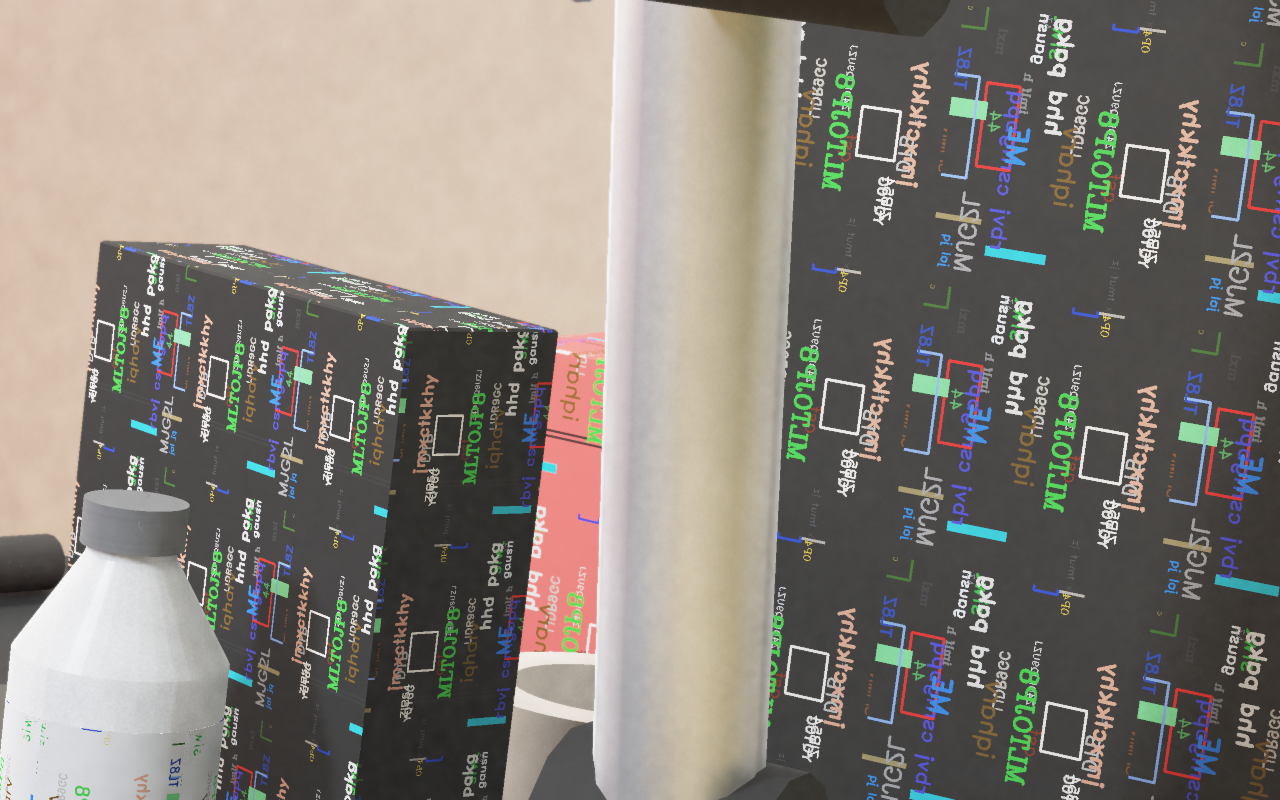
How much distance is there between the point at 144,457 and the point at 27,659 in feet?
0.423

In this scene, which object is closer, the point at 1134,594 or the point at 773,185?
the point at 773,185

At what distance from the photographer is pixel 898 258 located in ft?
3.316

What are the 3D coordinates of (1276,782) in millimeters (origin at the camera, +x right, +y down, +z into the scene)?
(182, 110, 973)

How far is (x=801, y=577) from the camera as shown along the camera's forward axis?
1032mm

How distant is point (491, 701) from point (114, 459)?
157 mm

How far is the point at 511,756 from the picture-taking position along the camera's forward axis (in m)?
1.206

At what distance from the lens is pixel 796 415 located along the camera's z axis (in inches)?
40.50

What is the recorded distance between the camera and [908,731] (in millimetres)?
1021

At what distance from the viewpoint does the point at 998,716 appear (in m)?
1.008

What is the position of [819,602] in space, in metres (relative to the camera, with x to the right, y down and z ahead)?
(0.054, 0.061, 1.030)

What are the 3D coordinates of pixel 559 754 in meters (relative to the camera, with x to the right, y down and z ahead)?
(-0.021, 0.091, 0.870)

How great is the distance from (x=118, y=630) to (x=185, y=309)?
5.45 inches

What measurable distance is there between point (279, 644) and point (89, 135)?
3323 millimetres

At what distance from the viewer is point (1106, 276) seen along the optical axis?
0.983m

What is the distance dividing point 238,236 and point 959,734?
3196 mm

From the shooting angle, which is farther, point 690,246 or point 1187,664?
point 1187,664

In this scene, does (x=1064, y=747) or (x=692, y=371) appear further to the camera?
(x=1064, y=747)

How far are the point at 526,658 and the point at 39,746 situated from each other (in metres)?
0.354

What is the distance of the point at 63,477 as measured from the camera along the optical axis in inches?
169.94

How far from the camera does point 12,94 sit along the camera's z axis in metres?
4.327
